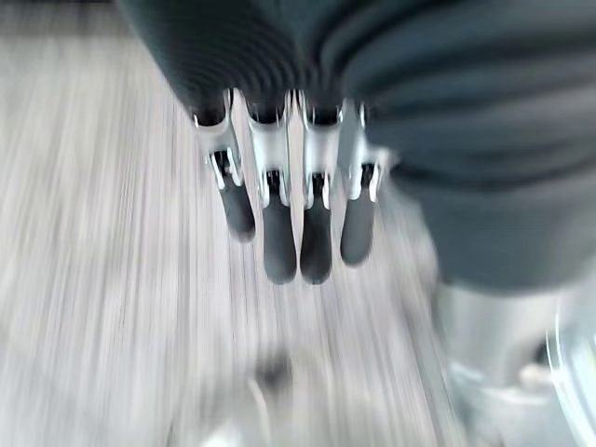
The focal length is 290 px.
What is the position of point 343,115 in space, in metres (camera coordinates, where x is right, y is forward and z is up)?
(0.012, 0.089, 0.038)

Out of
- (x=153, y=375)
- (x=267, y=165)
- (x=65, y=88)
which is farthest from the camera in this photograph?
(x=65, y=88)

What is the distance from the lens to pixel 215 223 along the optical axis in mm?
633

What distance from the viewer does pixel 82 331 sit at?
50.8 centimetres

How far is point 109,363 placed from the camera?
1.634 feet

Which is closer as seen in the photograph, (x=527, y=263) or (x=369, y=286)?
(x=527, y=263)

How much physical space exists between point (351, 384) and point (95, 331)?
464 mm

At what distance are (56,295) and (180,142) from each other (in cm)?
40.8

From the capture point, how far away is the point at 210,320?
1.797 ft

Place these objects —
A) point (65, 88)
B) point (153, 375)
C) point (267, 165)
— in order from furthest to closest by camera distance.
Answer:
1. point (65, 88)
2. point (153, 375)
3. point (267, 165)

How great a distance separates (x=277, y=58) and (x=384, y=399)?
590 mm

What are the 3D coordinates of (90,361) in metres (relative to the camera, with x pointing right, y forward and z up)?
(-0.364, 0.495, -0.206)

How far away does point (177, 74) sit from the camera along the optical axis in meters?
0.069

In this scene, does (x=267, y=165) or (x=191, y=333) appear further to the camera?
(x=191, y=333)

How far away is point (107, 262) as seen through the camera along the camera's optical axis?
0.558 metres

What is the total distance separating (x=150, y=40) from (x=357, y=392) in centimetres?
57.8

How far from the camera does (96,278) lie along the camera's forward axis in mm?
543

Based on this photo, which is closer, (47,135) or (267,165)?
(267,165)

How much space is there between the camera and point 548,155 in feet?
0.310

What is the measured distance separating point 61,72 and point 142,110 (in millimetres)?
209

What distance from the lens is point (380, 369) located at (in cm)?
55.2

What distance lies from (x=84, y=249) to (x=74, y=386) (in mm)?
243

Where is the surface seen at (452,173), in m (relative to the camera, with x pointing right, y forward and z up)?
(0.043, 0.086, 0.020)
